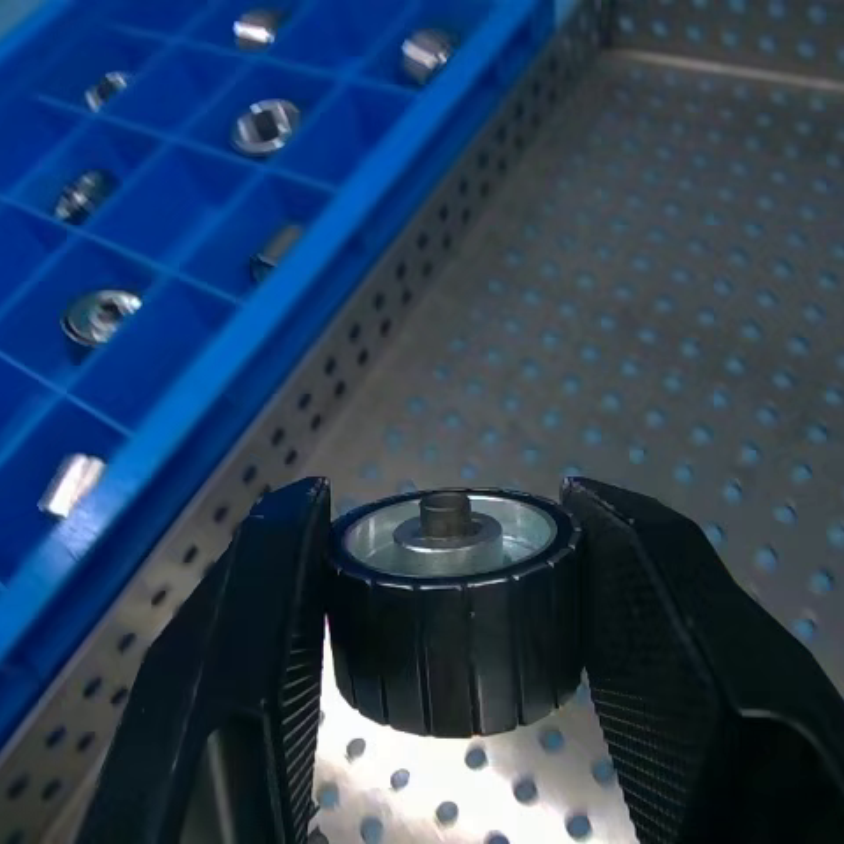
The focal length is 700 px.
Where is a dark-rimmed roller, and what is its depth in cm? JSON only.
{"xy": [451, 607], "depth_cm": 7.6}
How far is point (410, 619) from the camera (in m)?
0.08
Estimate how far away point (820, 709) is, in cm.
5.7
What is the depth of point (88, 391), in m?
0.26
